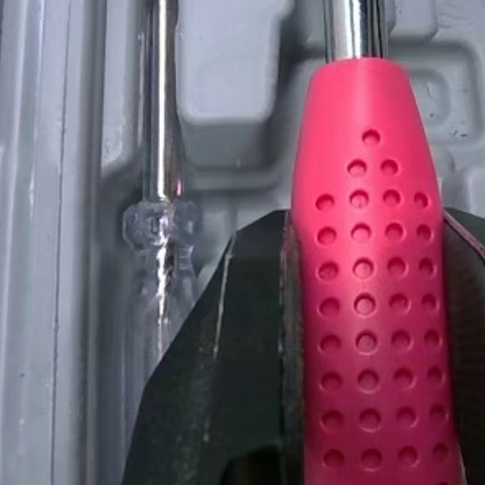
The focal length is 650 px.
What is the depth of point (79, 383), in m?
0.085
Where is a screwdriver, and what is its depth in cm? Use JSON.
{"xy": [383, 466], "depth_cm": 8.0}
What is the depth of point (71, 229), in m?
0.090
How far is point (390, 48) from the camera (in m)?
0.119
